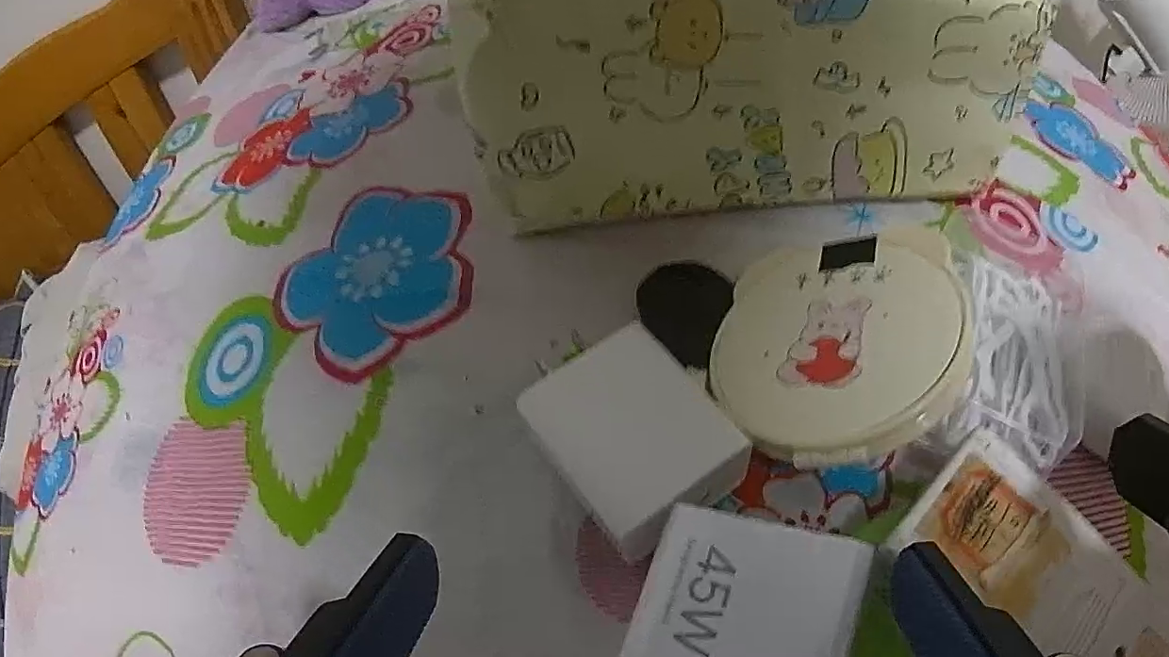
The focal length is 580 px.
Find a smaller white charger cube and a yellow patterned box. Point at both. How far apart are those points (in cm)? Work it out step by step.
Smaller white charger cube: pixel (632, 431), depth ≈ 13.5 cm
Yellow patterned box: pixel (683, 43), depth ≈ 13.8 cm
Gap in the image plane ≈ 10.4 cm
Depth gap = 13.8 − 13.5 = 0.3 cm
Straight-line distance = √(gap in the image plane² + depth gap²) = √(10.4² + 0.3²) = 10.4 cm
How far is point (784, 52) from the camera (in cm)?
14.5
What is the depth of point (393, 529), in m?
0.146
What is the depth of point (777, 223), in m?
0.205
